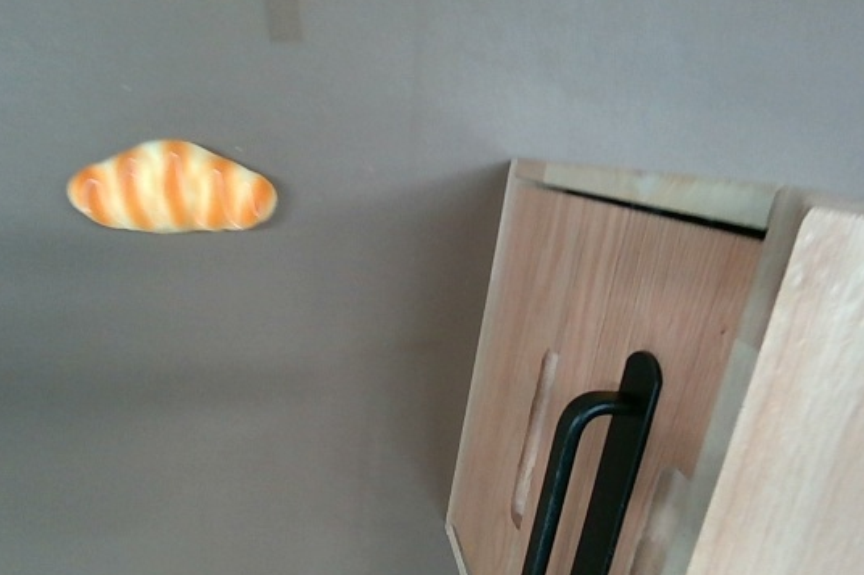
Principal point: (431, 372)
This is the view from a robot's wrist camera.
<question>What is the camera-relative position of the roll, in cm, with the axes x right, y down, z forward?</question>
<answer>(-17.7, -12.6, 42.2)</answer>
<question>Hey, could you tell me where the black bar handle sits relative to the gripper camera? Give me x, y, z in cm, with the axes defined as x right, y down, z forward.</question>
<answer>(5.5, 6.4, 29.2)</answer>
